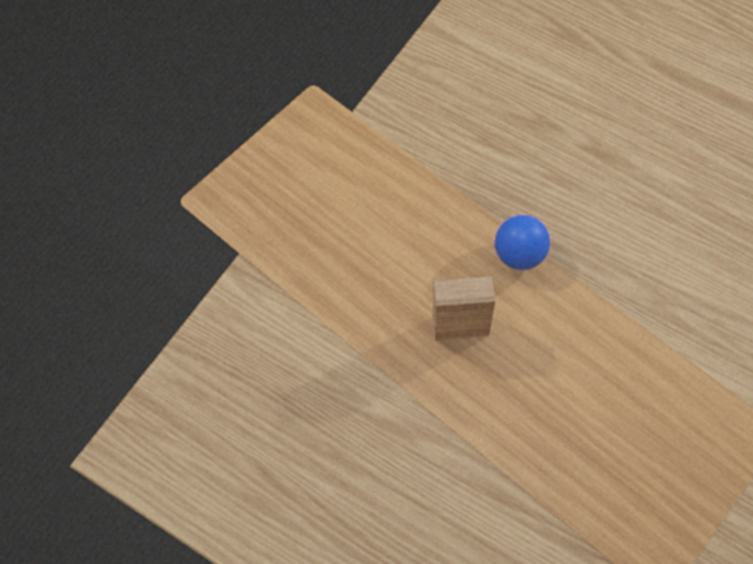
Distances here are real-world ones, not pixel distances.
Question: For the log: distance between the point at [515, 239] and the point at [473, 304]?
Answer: 10 cm.

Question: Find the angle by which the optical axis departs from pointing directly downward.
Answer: 26°.

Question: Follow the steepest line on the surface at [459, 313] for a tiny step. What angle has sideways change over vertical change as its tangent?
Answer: 0°.

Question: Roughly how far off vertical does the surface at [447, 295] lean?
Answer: 90°.

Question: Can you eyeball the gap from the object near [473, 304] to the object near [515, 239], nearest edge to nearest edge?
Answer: 5 cm.

